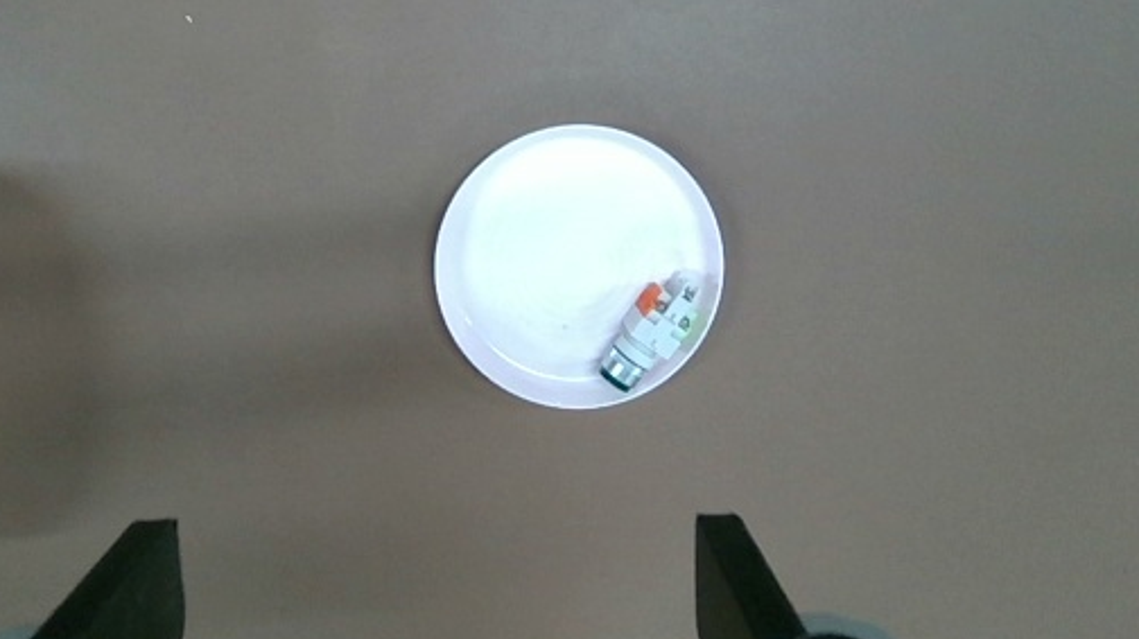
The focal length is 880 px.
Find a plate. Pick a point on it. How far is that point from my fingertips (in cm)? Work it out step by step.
Where the fingertips would meet: pixel (437, 533), depth ≈ 16.4 cm
Plate: pixel (577, 213), depth ≈ 57.0 cm
Forward = object depth − fingertip depth = 57.0 − 16.4 = 40.6 cm
Right of the fingertips ≈ 6.4 cm
Down from the fingertips ≈ -6.1 cm
Distance = √(forward² + right² + down²) = √(40.6² + 6.4² + (-6.1)²) = 41.6 cm
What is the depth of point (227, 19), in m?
0.56
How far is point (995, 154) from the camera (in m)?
0.56
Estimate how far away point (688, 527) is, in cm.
59.7
